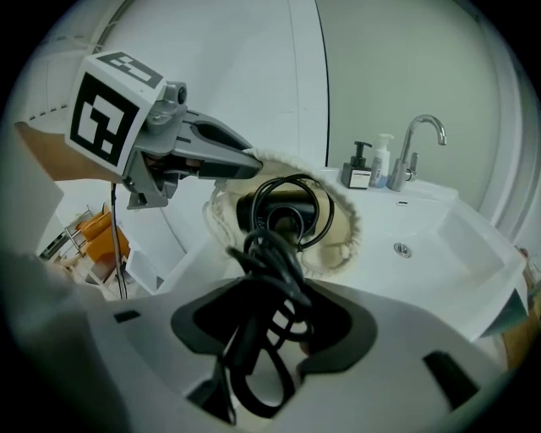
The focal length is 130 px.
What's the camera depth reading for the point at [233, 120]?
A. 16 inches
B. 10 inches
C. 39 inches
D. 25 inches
A
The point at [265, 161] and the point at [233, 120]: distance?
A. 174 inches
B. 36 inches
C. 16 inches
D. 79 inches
C
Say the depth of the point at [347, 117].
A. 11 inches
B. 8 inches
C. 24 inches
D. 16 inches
D
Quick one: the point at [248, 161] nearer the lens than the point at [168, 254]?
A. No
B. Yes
B
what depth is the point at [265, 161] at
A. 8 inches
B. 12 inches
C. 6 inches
C
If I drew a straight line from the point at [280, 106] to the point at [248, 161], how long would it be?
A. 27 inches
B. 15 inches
B
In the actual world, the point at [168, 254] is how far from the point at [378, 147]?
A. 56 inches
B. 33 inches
A
